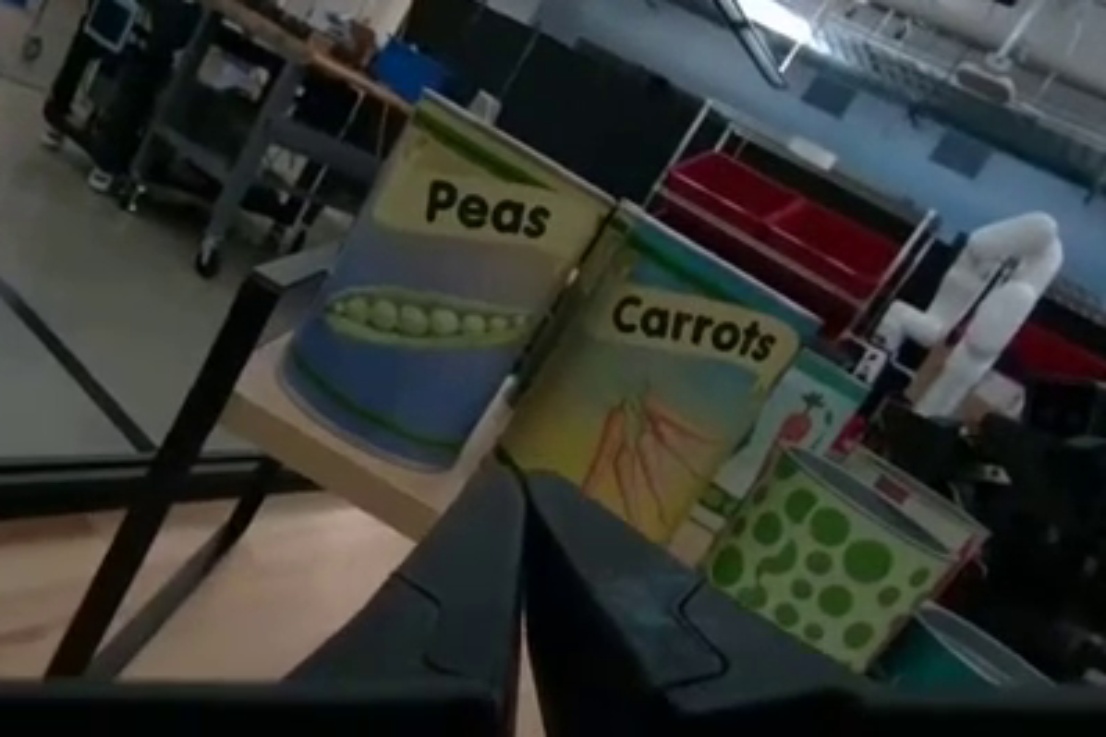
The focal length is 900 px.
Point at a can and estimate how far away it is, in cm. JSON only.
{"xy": [480, 217], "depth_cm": 25.8}
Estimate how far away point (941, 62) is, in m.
4.097
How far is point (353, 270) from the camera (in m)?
0.264
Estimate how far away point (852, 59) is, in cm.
427.6
